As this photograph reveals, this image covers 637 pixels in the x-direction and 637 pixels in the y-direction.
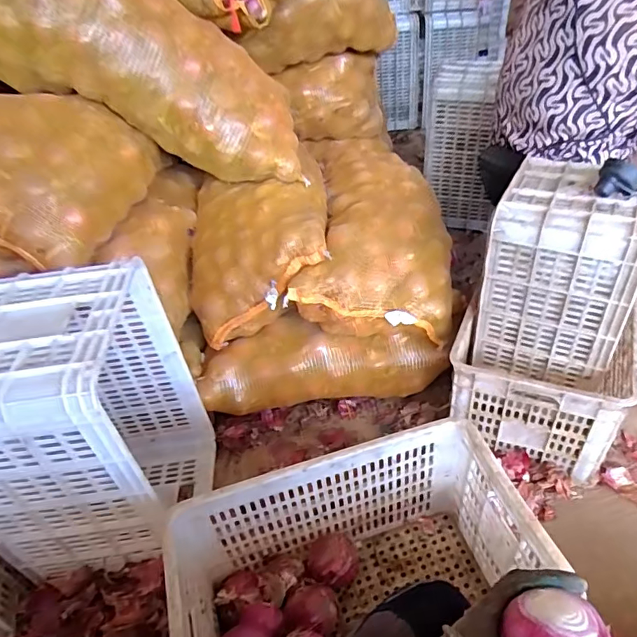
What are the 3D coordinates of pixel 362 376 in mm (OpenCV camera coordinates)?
(110, 144, 1167)

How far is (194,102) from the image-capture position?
1.19m

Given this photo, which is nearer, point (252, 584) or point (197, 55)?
point (252, 584)

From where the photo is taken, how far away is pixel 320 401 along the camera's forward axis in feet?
4.04

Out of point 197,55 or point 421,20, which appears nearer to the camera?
point 197,55

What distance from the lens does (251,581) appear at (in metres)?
0.84

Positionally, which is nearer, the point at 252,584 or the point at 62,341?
the point at 62,341

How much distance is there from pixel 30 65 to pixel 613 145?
1283 mm

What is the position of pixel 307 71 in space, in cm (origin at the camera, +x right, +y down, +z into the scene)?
(-1.9, -70.5, 152.9)

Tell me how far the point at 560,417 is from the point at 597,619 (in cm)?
64.6

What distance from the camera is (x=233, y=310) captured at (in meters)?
1.16

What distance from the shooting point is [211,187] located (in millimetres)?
1342

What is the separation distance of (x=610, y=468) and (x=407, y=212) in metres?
0.75

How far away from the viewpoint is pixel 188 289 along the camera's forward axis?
1233mm

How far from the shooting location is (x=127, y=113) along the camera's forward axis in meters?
1.20

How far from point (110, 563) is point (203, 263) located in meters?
0.64

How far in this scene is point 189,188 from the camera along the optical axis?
4.792ft

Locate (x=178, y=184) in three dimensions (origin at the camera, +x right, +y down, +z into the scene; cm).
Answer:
(-36.8, -35.3, 144.1)

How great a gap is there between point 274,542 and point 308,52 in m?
1.29

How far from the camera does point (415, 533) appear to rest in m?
0.94

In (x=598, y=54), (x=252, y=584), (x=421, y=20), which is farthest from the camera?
(x=421, y=20)

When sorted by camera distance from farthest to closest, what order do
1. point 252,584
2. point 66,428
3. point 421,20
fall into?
point 421,20 > point 252,584 > point 66,428

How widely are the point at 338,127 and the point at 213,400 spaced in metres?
0.96
